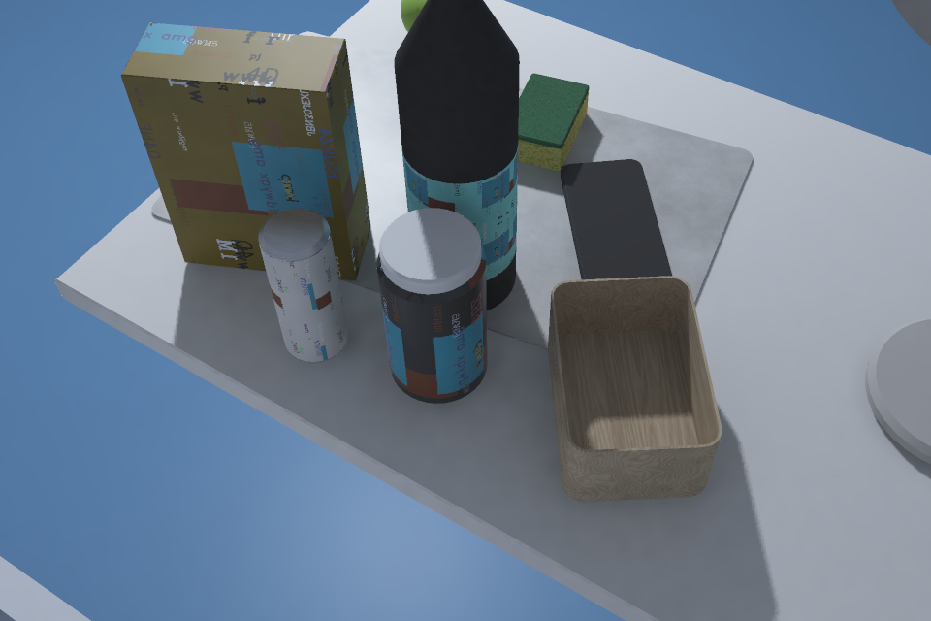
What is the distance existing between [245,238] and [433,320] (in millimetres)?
229

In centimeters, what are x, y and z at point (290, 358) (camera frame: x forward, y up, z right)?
(89.7, -4.0, -14.4)

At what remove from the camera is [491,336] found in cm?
90.6

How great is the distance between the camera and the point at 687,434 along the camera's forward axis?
0.836 m

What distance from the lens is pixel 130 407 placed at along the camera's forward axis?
199.1cm

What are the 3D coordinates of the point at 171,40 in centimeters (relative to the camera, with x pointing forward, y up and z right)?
(82.1, 20.4, -22.2)

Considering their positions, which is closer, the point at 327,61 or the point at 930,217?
the point at 327,61

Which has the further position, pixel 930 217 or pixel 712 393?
pixel 930 217

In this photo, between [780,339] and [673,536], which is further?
[780,339]

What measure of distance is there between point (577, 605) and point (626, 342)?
95.2 centimetres

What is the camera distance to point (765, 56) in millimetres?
2565

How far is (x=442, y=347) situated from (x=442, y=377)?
3.8 cm

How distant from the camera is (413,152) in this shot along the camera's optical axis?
793 millimetres

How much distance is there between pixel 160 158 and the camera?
861 mm

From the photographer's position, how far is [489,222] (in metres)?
0.837

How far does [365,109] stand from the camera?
108.3 cm

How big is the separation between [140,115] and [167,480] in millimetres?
1185
